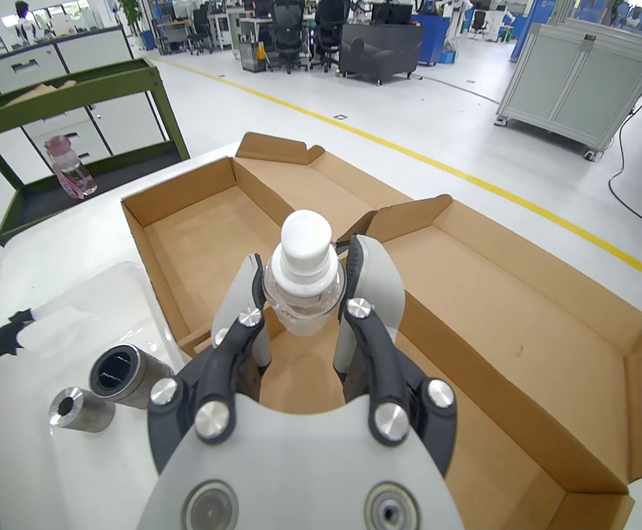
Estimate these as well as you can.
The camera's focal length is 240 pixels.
Q1. The green cart located at <127, 82> nearer to the lens than point <150, 148>? Reply YES or NO.
A1. YES.

Q2. Point <379, 163> nearer to the lens than point <284, 107>? Reply YES or NO.
A2. YES.

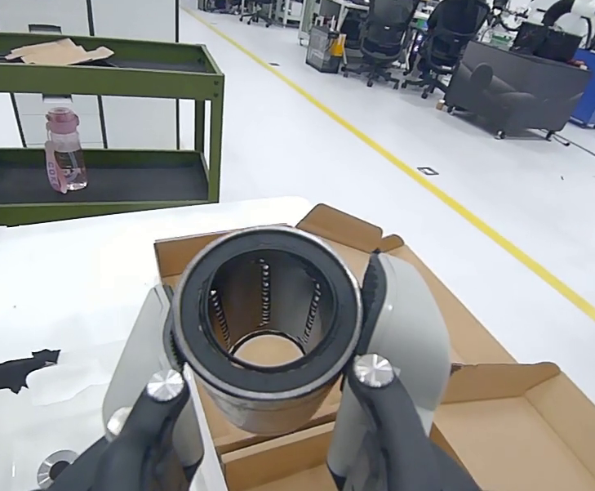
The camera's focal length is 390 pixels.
Q3. Point <95, 263> nearer to the lens than the green cart located at <18, 115>? Reply YES or NO.
A3. YES.

Q4. Point <297, 42> nearer to the lens than point <470, 326>? Reply YES or NO.
A4. NO.

